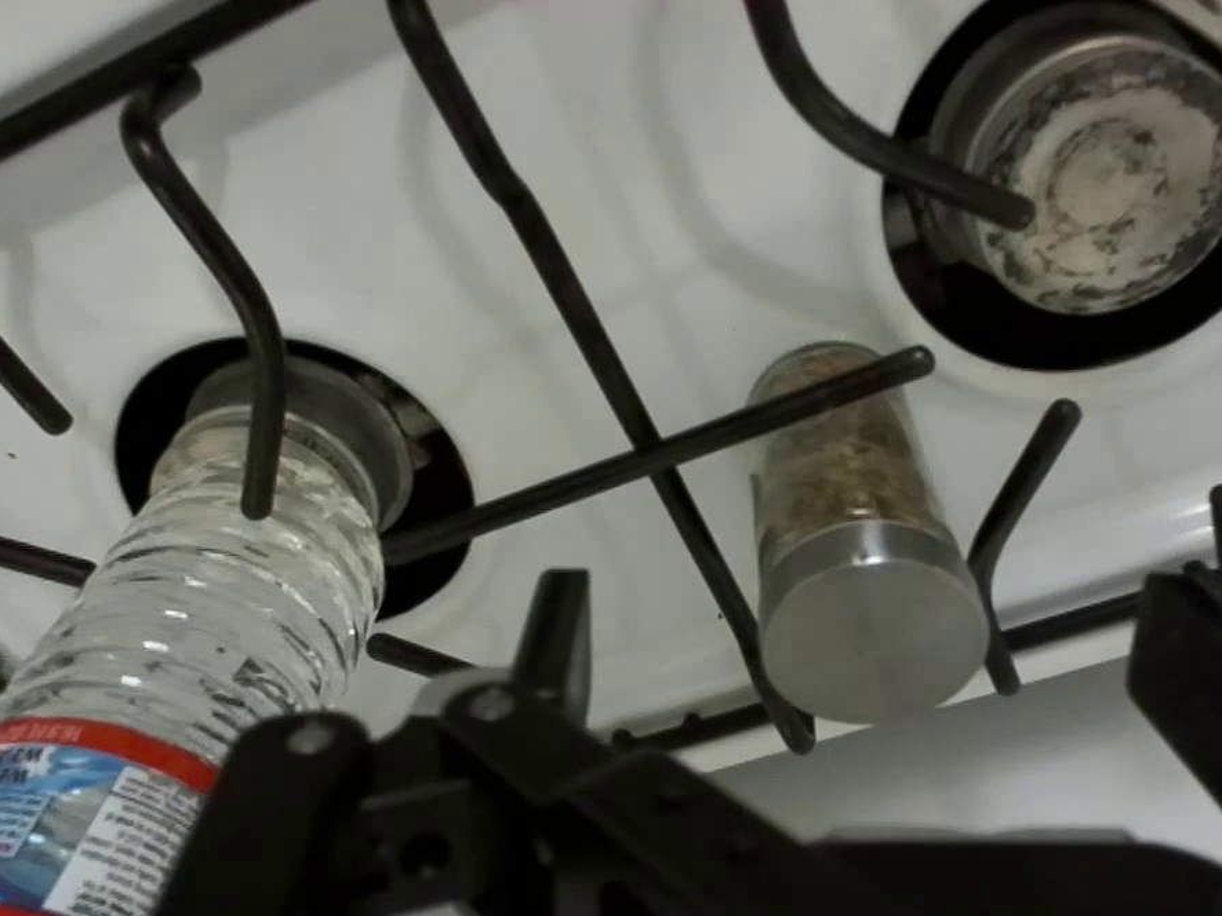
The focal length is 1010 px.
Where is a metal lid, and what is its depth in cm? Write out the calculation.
Pixel: (876, 625)
Endpoints: (762, 648), (978, 594)
Apparent size = sqrt((978 - 762)^2 + (648 - 594)^2) = 223 px
True size: about 4.2 cm
Depth = focal length * true size / apparent size = 1010 * 4.2 / 223 = 19.0 cm
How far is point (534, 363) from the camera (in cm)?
26.5
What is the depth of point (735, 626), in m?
0.255
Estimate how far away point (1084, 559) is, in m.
0.291
